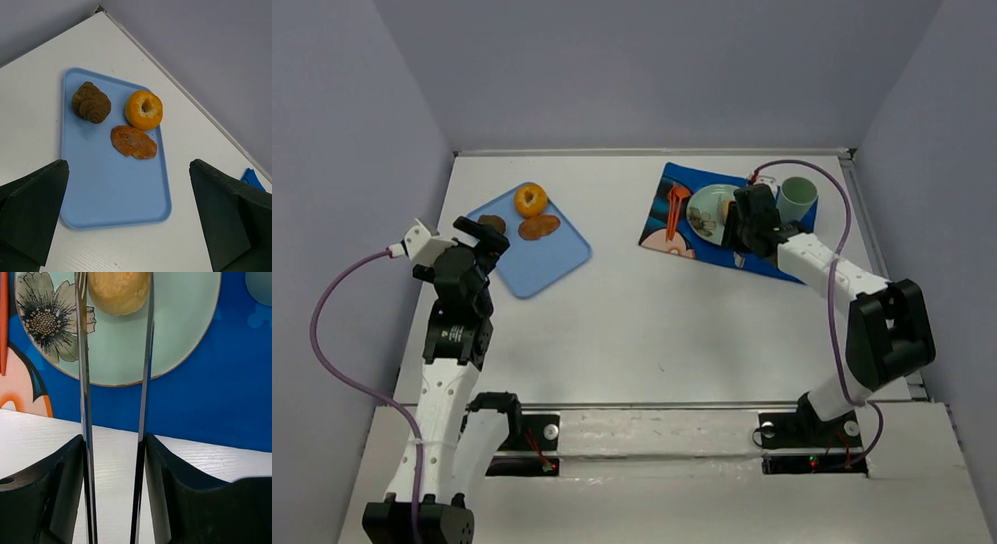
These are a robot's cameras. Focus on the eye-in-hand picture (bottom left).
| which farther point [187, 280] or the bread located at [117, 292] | Point [187, 280] |
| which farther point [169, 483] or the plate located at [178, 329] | The plate located at [178, 329] |
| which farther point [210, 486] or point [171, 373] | Point [171, 373] |
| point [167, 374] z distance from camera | 23.4 cm |
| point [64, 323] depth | 22.8 cm |
